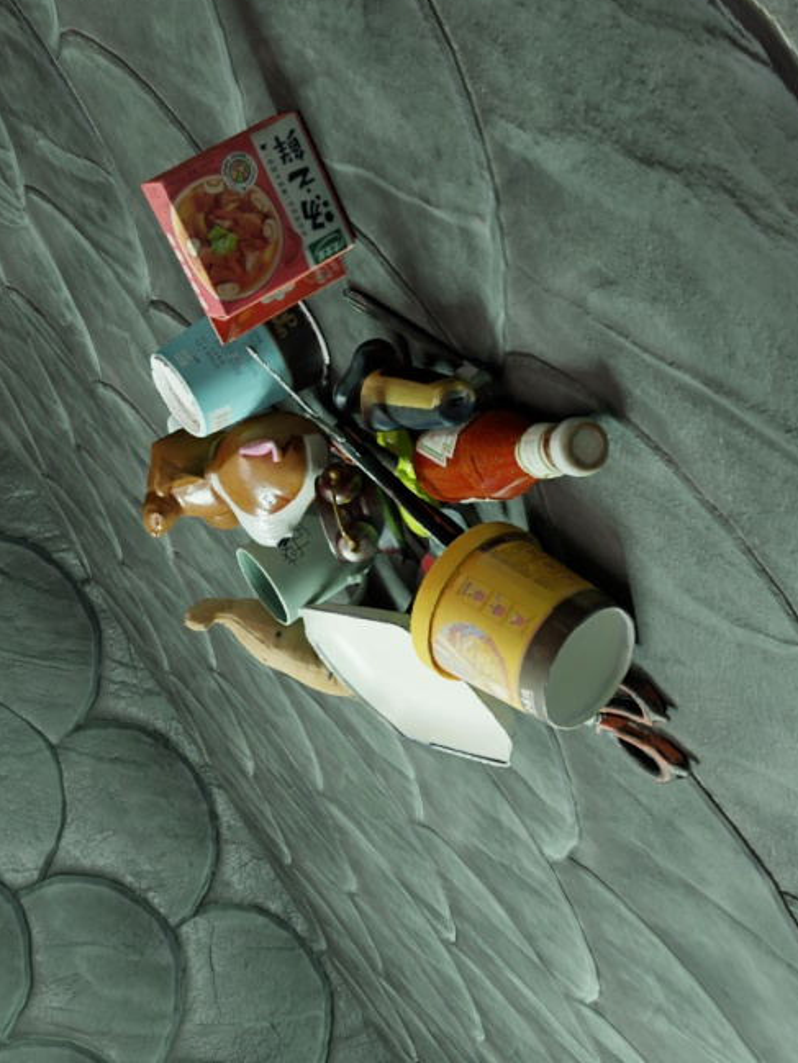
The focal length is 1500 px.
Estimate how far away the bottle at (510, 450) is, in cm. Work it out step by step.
Edge pixels: (418, 484), (604, 427)
Real size ≈ 12.5 cm
Apparent size = √((604 − 418)² + (484 − 427)²) = 195 px
Distance from the camera = focal length × real size / apparent size = 1500 × 12.5 / 195 = 96.2 cm
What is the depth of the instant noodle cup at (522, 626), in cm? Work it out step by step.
Edge pixels: (429, 572), (619, 688)
Real size ≈ 15.2 cm
Apparent size = √((619 − 429)² + (688 − 572)²) = 223 px
Distance from the camera = focal length × real size / apparent size = 1500 × 15.2 / 223 = 102.2 cm
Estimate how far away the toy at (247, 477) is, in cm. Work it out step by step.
Edge pixels: (148, 461), (332, 461)
Real size ≈ 15.7 cm
Apparent size = 332 − 148 = 184 px
Distance from the camera = focal length × real size / apparent size = 1500 × 15.7 / 184 = 128.0 cm
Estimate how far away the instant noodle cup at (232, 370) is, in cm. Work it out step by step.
Edge pixels: (161, 398), (321, 330)
Real size ≈ 14.3 cm
Apparent size = √((321 − 161)² + (398 − 330)²) = 174 px
Distance from the camera = focal length × real size / apparent size = 1500 × 14.3 / 174 = 123.3 cm
